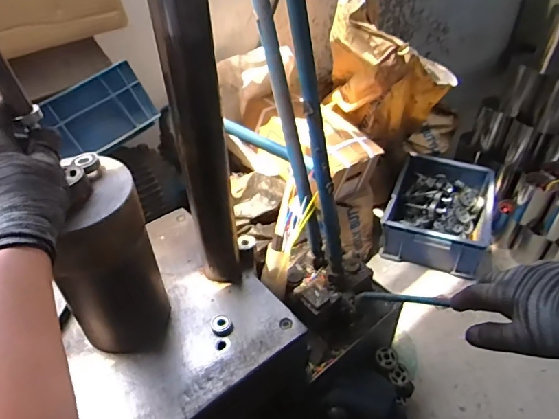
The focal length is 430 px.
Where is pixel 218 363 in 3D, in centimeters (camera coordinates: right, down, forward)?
(-8.8, 22.1, 61.6)

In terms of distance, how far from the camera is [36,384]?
11.67 inches

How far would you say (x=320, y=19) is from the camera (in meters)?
1.357

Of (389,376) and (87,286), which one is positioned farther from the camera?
(389,376)

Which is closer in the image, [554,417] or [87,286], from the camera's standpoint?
[87,286]

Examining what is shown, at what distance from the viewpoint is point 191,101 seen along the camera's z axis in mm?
514

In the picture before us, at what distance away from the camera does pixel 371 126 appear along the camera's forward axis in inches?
51.17

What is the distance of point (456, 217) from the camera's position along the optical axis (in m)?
1.297

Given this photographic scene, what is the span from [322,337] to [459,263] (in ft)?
1.952

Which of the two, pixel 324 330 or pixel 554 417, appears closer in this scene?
pixel 324 330

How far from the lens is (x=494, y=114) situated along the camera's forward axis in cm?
135.0

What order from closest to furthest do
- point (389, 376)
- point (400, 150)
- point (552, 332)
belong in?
point (552, 332)
point (389, 376)
point (400, 150)

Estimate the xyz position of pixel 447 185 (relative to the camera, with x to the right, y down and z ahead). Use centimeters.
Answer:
(52.5, -7.4, 135.2)

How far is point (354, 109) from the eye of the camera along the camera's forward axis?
126.1cm

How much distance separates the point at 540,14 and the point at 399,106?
1.293m

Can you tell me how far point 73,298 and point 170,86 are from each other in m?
0.301

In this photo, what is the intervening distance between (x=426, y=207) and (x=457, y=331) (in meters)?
0.420

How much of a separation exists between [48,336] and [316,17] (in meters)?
1.258

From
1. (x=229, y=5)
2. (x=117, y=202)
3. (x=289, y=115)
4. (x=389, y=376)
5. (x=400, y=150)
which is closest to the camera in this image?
(x=117, y=202)

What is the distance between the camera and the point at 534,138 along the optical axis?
4.115 feet

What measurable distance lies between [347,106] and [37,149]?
100.6cm

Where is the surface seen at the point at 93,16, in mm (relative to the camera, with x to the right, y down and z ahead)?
(-317, -327, 752)

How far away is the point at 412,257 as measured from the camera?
126.5cm
